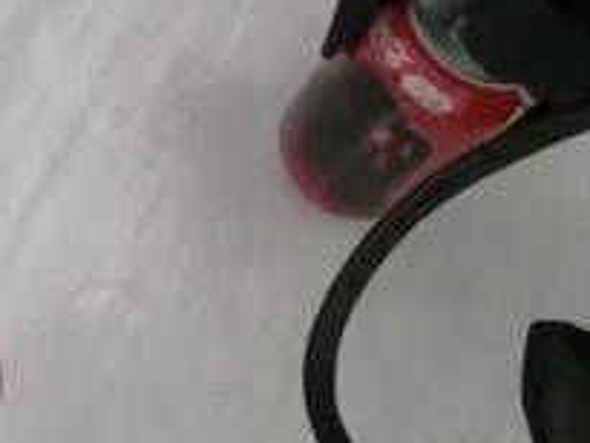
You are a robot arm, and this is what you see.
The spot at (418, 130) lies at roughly 29 centimetres from the camera.
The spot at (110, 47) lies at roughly 40 centimetres from the camera.
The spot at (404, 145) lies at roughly 31 centimetres from the camera.
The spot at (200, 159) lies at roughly 41 centimetres from the camera.
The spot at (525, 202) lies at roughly 44 centimetres from the camera.
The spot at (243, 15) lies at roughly 42 centimetres from the camera.
